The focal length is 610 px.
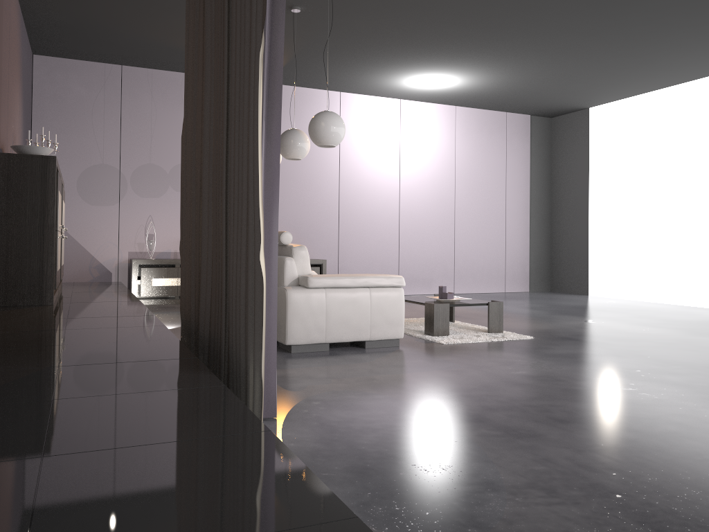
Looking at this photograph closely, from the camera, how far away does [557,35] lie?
649cm

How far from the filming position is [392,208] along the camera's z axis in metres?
9.32

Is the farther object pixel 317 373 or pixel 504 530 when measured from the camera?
pixel 317 373

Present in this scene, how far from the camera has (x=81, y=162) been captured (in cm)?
756

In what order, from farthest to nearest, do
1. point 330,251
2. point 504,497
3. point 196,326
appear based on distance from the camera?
point 330,251, point 196,326, point 504,497

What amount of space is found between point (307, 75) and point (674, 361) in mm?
5702

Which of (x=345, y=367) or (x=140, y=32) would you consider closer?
(x=345, y=367)

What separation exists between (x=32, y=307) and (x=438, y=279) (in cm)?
645

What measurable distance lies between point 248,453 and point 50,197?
3.73m

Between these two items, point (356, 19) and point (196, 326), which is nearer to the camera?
point (196, 326)

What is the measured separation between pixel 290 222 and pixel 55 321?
5.24 m

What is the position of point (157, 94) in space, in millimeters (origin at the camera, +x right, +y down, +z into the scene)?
(-2551, -1827, 7942)

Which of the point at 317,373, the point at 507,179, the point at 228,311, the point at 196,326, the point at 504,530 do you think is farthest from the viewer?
the point at 507,179

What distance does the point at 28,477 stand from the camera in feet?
3.87

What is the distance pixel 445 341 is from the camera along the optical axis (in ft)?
15.8

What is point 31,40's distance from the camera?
685 centimetres

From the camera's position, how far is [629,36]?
649 centimetres

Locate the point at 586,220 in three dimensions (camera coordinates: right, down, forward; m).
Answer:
(3.72, -0.24, 9.86)

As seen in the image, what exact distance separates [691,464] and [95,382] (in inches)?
80.8

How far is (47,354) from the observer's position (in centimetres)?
248

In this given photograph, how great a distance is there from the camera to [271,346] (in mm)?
2614

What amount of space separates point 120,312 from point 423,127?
652cm

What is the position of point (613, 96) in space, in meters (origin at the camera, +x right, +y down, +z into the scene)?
(3.84, -2.06, 9.07)
